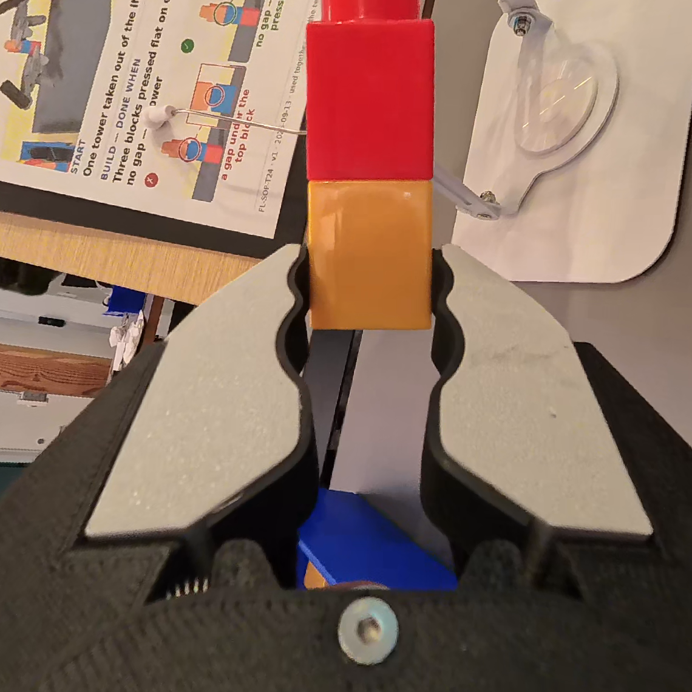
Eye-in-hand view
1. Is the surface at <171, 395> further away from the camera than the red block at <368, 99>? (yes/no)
no
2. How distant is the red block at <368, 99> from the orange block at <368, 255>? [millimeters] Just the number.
38
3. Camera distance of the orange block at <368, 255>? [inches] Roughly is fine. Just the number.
5
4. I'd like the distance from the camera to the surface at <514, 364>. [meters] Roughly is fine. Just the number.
0.09
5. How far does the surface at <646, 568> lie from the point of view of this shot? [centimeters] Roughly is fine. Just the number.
6
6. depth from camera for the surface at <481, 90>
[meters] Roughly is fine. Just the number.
0.37
